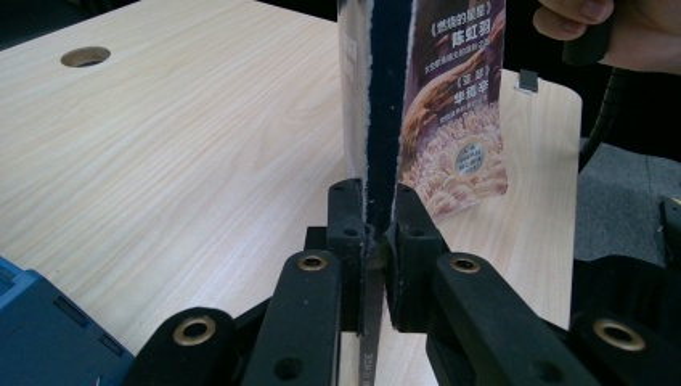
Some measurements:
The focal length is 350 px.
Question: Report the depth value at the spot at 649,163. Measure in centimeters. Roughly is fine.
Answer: about 137 centimeters

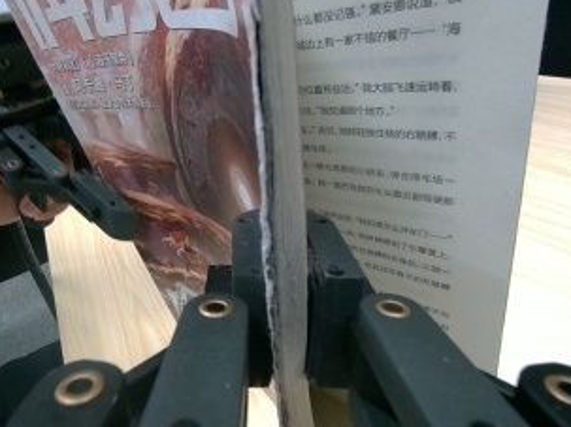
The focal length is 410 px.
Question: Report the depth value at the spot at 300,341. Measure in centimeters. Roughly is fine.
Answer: about 8 centimeters

